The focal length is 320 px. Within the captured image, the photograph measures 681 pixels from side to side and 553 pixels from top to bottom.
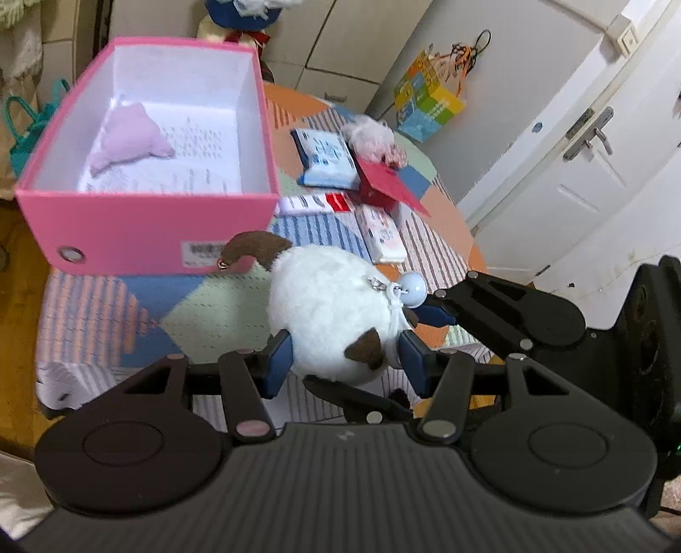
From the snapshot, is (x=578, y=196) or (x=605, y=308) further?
(x=605, y=308)

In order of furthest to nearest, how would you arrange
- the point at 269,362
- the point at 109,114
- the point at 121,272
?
1. the point at 109,114
2. the point at 121,272
3. the point at 269,362

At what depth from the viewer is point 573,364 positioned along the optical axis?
13.0 cm

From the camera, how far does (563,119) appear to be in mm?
628

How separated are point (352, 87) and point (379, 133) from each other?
87.8 centimetres

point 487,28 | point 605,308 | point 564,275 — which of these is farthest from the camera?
point 564,275

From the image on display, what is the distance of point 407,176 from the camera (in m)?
0.532

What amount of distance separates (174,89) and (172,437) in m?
0.456

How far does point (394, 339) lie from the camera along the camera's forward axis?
14.9 centimetres

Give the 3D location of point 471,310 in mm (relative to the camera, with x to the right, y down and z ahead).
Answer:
(76, 28, 176)

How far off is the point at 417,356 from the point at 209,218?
0.552 ft

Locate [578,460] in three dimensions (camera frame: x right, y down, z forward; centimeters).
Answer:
(4.6, 3.9, 4.0)

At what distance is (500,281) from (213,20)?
81.6 cm

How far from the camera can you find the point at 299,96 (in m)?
0.552

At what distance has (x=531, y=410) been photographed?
5.9 centimetres

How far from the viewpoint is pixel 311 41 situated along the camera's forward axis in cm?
89.8

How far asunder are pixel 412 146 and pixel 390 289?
556 millimetres

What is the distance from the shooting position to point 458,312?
182 millimetres

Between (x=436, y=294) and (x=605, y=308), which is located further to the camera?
(x=605, y=308)

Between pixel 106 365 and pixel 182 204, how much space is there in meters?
0.146

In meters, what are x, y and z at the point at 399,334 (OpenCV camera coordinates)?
(0.026, 0.034, 0.146)

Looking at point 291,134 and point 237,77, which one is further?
point 291,134

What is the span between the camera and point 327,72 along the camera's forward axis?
104.0cm
